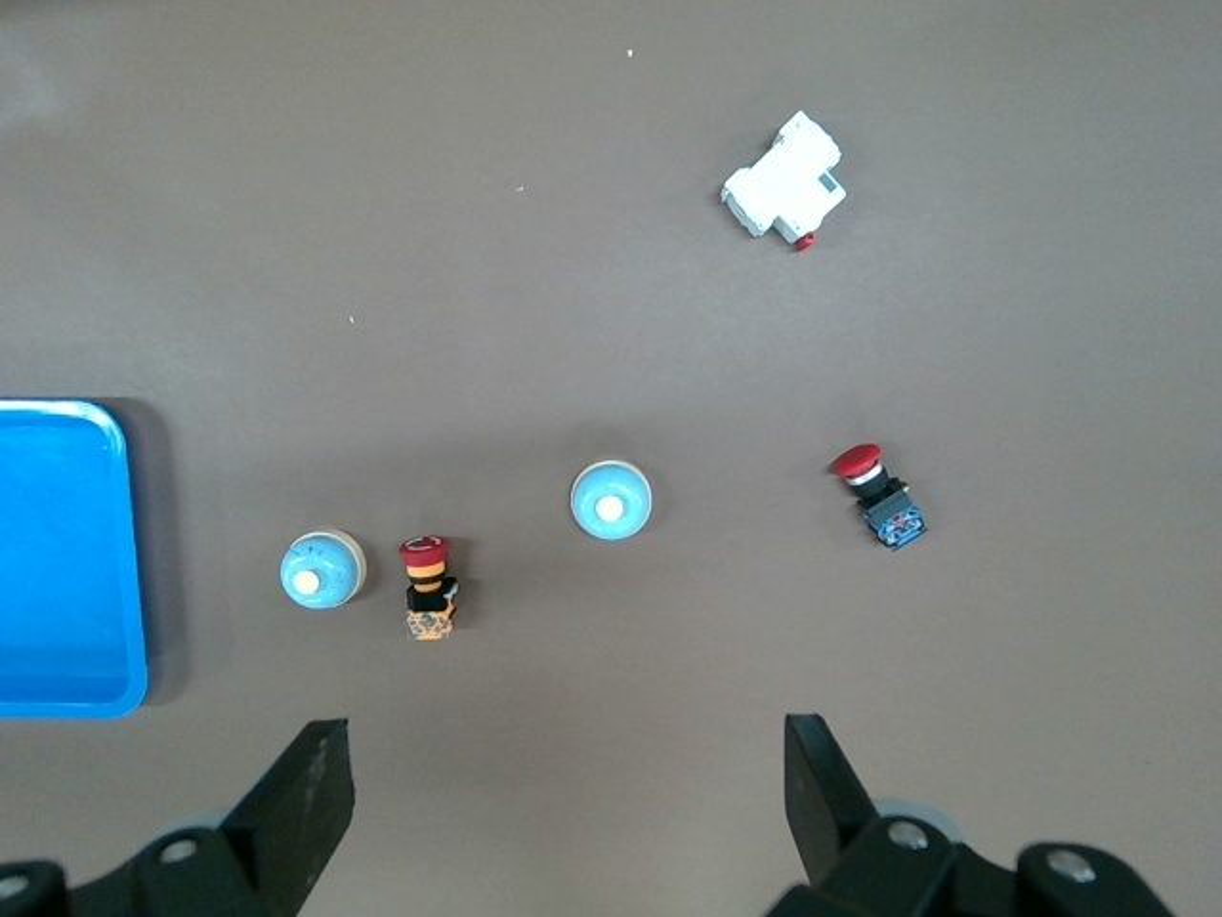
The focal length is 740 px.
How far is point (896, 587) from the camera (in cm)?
59.5
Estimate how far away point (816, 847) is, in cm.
12.7
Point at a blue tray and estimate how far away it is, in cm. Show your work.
Position in the image: (69, 597)
Edge pixels: (73, 402), (73, 717)
Size in pixels = 717 − 402 = 315 px
True size ≈ 26.3 cm
Distance from the camera = focal length × true size / size in pixels = 740 × 26.3 / 315 = 61.8 cm
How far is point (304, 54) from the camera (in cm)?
55.5
